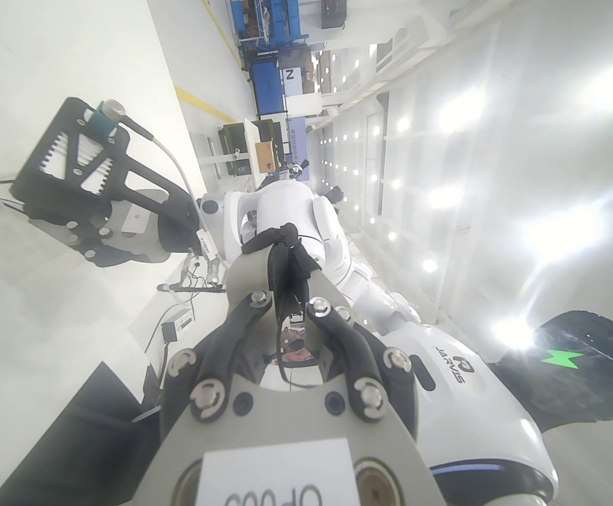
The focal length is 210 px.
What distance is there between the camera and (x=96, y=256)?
196 millimetres

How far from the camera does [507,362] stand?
48.0cm

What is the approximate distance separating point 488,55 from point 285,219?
17.662ft

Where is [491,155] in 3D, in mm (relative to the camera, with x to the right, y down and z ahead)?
(3208, -1570, 3484)

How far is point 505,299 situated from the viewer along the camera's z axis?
3524 mm

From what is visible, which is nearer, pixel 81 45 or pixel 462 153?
pixel 81 45

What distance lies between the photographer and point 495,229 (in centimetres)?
355.1

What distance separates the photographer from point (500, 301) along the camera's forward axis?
3.587 m

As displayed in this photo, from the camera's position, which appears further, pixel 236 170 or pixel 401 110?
pixel 401 110

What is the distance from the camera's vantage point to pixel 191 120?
220.1 cm

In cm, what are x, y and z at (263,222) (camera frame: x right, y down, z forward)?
(-3.4, -3.2, 23.1)

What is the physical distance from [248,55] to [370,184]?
464.2 centimetres

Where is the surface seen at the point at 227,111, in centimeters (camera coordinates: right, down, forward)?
(-113.0, -236.1, 360.7)

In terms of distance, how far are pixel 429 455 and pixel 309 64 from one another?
7.794 meters

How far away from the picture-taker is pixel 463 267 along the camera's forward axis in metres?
4.109

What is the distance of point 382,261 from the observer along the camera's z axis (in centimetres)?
613.3

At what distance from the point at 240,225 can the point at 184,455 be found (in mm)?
201

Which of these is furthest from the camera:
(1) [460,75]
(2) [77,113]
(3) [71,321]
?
(1) [460,75]

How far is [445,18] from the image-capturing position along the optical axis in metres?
3.725

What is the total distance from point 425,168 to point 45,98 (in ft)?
18.423

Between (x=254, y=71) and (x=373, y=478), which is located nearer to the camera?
(x=373, y=478)

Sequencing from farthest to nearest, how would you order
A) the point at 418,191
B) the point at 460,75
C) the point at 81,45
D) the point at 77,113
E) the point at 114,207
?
the point at 418,191
the point at 460,75
the point at 81,45
the point at 114,207
the point at 77,113

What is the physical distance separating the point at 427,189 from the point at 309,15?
14.691 ft
